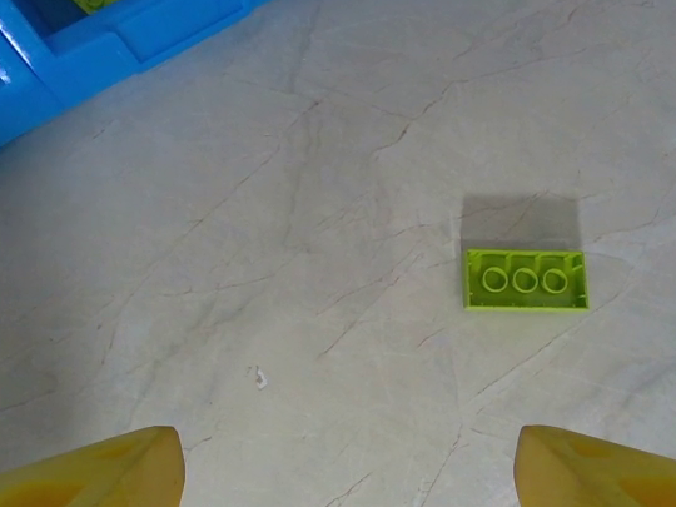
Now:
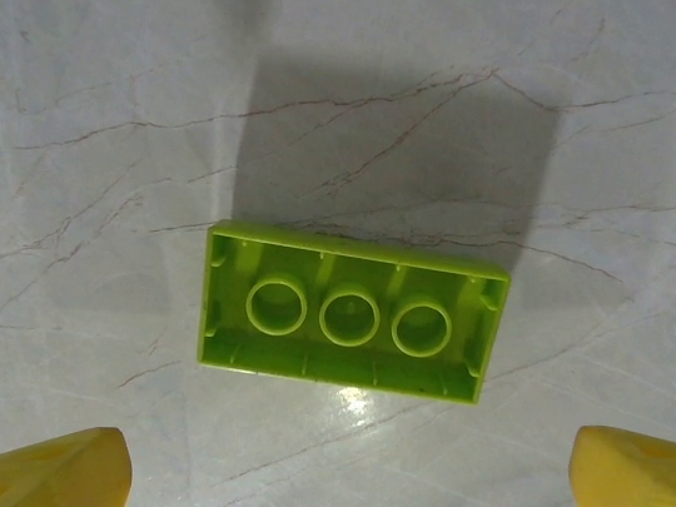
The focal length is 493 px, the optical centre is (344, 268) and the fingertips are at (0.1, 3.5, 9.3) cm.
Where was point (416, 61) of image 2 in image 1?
[518, 191]
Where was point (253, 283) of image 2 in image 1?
[483, 271]
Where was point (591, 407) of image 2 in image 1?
[639, 322]
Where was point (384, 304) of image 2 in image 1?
[536, 273]
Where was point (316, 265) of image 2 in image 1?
[504, 262]
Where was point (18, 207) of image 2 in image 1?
[372, 264]
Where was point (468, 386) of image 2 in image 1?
[582, 303]
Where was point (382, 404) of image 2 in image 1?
[544, 335]
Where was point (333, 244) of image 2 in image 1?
[510, 250]
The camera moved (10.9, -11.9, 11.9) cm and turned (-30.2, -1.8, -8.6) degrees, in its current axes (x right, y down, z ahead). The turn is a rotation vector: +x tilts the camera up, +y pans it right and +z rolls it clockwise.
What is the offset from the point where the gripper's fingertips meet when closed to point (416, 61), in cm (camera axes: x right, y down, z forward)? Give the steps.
Same point in image 1: (518, 191)
Lens distortion: small
Corrected for the turn = (518, 191) rotated by (30.2, 1.8, 8.6) degrees = (618, -94)
Shift in x = 618 - 416 = 202 px
Pixels from centre = 618 - 344 = 274 px
Depth = (focal length · move right - pixels from centre · move ahead) / shift = (493 · 10.9 - 274 · 11.9) / 202 = (5373.7 - 3260.6) / 202 = 2113.1 / 202 = 10.5 cm
Right of the camera = (x - centre x) · depth / focal length = (416 - 344) · 10.5 / 493 = 1.5 cm
Down from the camera = (y - centre y) · depth / focal length = (61 - 268) · 10.5 / 493 = -4.4 cm
Offset = (right, down, depth) - fingertips = (1.5, -4.4, 10.5) - (0.1, 3.5, 9.3) = (1.4, -7.9, 1.2) cm
Is that point where the fingertips would close? no
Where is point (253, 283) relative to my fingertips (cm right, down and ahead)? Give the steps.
Same point in image 1: (483, 271)
Lens distortion: small
Corrected for the turn = (483, 271) rotated by (30.2, 1.8, 8.6) degrees = (540, 12)
Shift in x = 540 - 253 = 287 px
Pixels from centre = 540 - 344 = 196 px
Depth = (focal length · move right - pixels from centre · move ahead) / shift = (493 · 10.9 - 196 · 11.9) / 287 = (5373.7 - 2332.4) / 287 = 3041.3 / 287 = 10.6 cm
Right of the camera = (x - centre x) · depth / focal length = (253 - 344) · 10.6 / 493 = -2.0 cm
Down from the camera = (y - centre y) · depth / focal length = (283 - 268) · 10.6 / 493 = 0.3 cm
Offset = (right, down, depth) - fingertips = (-2.0, 0.3, 10.6) - (0.1, 3.5, 9.3) = (-2.1, -3.2, 1.3) cm
Is that point where the fingertips would close? no
